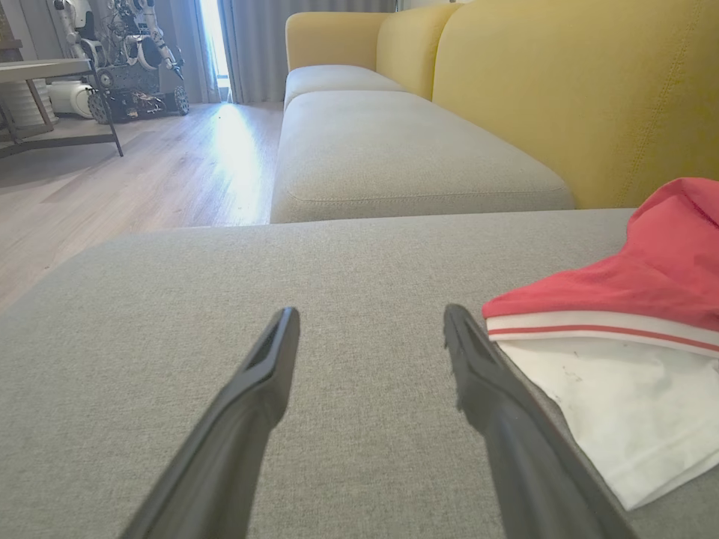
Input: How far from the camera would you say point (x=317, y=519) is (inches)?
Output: It's roughly 6.6 in from the lens.
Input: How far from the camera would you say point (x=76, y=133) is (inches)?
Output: It's roughly 99.3 in from the lens.
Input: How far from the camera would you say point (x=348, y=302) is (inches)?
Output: It's roughly 11.7 in from the lens.
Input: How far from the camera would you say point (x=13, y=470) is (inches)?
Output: It's roughly 7.5 in from the lens.
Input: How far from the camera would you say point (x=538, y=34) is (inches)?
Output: It's roughly 33.0 in from the lens.
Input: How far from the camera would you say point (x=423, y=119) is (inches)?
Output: It's roughly 40.2 in from the lens.
